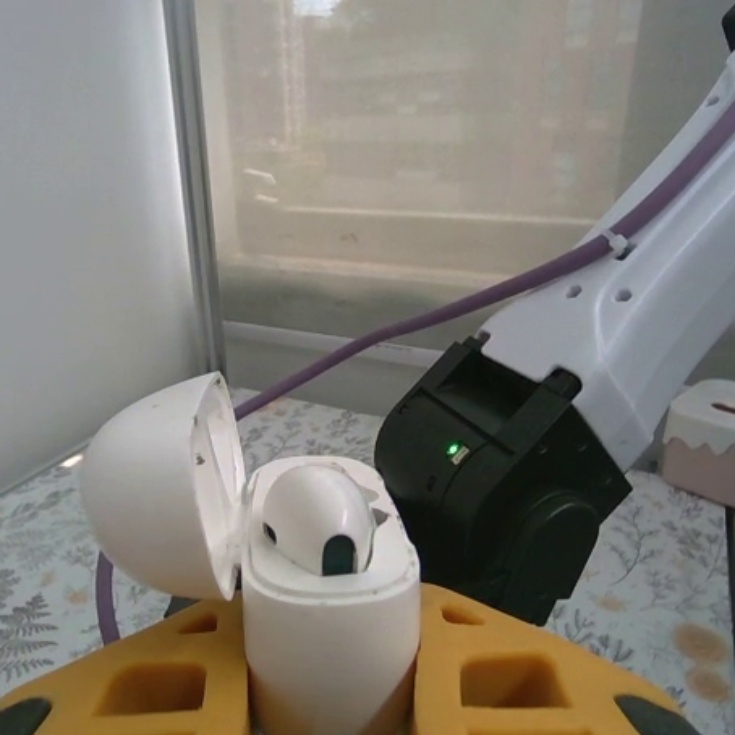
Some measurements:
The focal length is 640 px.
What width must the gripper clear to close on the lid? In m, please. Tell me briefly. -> 0.021 m, roughly.
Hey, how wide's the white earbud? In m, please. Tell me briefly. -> The white earbud: about 0.013 m.
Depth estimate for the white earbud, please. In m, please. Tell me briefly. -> The white earbud sits about 0.072 m away.
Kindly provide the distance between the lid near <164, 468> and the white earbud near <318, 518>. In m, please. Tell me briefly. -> Looks like 0.019 m.
